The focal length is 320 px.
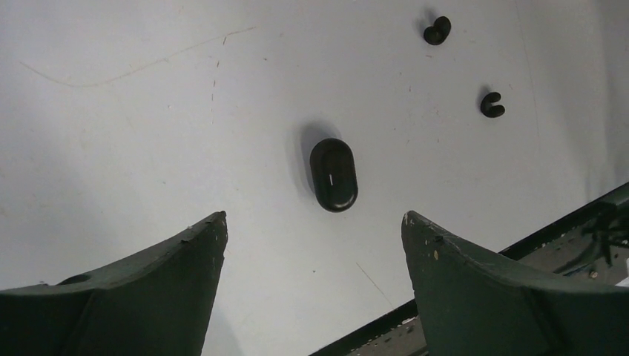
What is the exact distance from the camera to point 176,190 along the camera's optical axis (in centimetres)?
26.3

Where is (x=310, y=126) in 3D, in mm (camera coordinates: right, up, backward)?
(-6, 47, -288)

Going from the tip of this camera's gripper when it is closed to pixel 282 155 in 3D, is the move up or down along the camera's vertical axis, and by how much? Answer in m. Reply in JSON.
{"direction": "up", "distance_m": 0.040}

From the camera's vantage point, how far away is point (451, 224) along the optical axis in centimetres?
35.3

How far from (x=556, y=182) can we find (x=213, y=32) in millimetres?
422

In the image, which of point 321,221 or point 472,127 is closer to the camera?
point 321,221

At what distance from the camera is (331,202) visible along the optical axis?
0.283m

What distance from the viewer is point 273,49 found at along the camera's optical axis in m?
0.268

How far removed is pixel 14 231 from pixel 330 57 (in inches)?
11.11

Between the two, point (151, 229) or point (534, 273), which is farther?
point (151, 229)

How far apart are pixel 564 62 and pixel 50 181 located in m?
0.522

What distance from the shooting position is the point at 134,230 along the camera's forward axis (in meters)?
0.258

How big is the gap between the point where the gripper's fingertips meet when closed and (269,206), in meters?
0.145

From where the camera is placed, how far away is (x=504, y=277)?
0.073 m

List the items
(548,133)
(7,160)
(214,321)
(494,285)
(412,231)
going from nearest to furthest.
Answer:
1. (494,285)
2. (412,231)
3. (7,160)
4. (214,321)
5. (548,133)

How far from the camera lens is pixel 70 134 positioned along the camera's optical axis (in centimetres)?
23.5

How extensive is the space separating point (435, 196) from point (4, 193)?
0.370 m

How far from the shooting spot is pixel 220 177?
0.892 ft

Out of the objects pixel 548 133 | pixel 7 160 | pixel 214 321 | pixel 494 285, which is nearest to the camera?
pixel 494 285

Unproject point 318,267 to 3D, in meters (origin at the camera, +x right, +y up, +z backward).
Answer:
(0.002, -0.087, -0.312)

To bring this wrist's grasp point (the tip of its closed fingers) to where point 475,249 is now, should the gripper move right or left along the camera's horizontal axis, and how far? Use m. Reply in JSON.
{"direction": "right", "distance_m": 0.050}

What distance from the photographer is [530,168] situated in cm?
37.6

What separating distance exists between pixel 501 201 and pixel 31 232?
0.449 meters

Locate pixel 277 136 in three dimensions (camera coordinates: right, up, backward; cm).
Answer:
(-3.4, 3.7, -28.1)

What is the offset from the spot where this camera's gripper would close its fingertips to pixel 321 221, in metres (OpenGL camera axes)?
(0.006, -0.022, -0.157)

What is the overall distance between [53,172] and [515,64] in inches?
17.51

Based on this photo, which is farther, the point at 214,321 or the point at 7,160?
the point at 214,321
